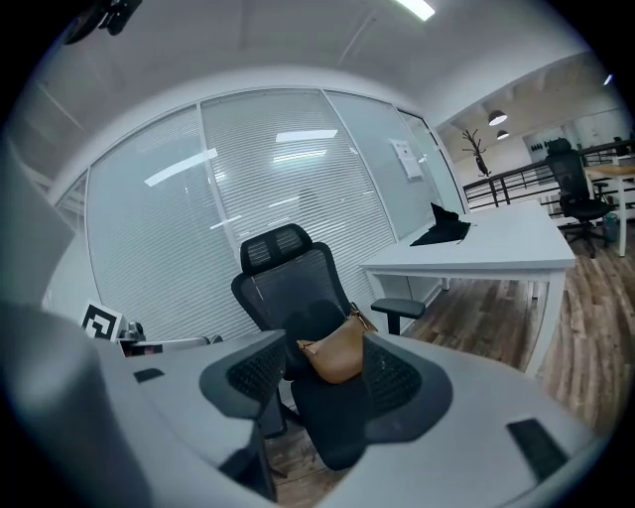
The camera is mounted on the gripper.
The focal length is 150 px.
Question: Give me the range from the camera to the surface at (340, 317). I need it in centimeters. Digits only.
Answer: 71.2

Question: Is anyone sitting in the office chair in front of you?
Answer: No, nobody is sitting there.

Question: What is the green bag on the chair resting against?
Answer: The bag is tan, not green; it rests by the chair's armrest.

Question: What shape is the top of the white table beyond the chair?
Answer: Rectangular

